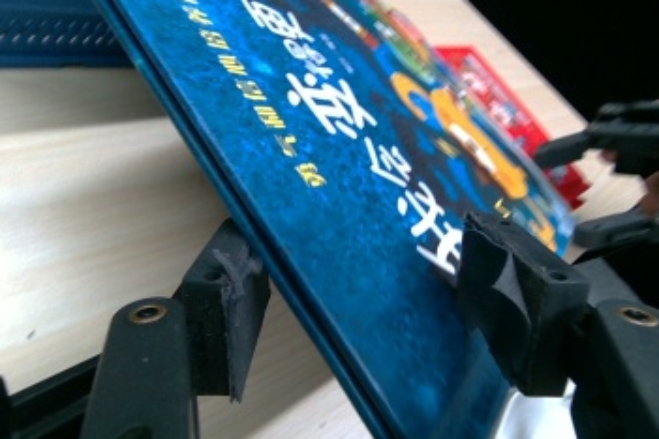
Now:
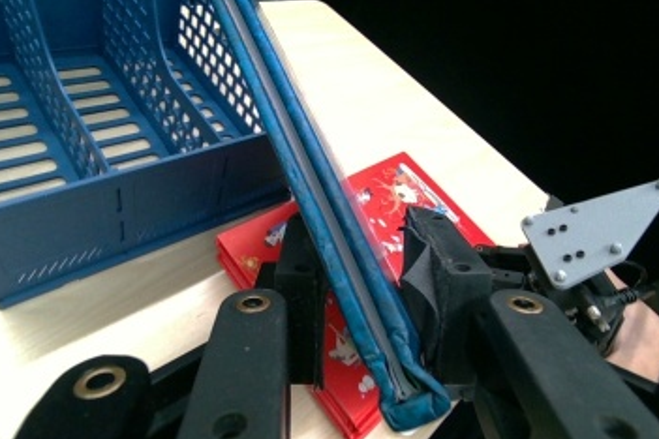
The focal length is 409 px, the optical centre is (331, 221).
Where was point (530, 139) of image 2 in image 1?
hidden
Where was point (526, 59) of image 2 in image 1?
[569, 39]
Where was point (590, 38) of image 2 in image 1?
[643, 21]
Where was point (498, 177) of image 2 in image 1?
[556, 113]
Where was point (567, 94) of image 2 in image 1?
[607, 81]
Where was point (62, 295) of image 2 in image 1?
[60, 77]
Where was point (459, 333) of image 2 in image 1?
on the gripper
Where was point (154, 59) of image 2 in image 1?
out of view
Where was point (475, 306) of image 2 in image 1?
on the gripper
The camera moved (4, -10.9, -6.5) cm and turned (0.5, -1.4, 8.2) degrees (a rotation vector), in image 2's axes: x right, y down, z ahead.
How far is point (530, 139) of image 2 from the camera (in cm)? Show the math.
Same point in image 1: hidden, so can't triangulate
Depth by eye ~ 121.8 cm
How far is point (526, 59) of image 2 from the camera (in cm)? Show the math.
Same point in image 1: (569, 39)
Lens distortion: small
With the camera's turn undone = (569, 39) rotated by (-0.5, 1.4, -8.2) degrees = (553, 8)
Disparity in y = 8 - 59 = -51 px
Pixels from centre = 8 - 221 = -213 px
Depth = (focal length * move down - pixels from centre * move ahead) / disparity = (409 * (-10.9) - (-213) * (-6.5)) / (-51) = (-4458.1 - 1384.5) / (-51) = -5842.6 / (-51) = 114.6 cm
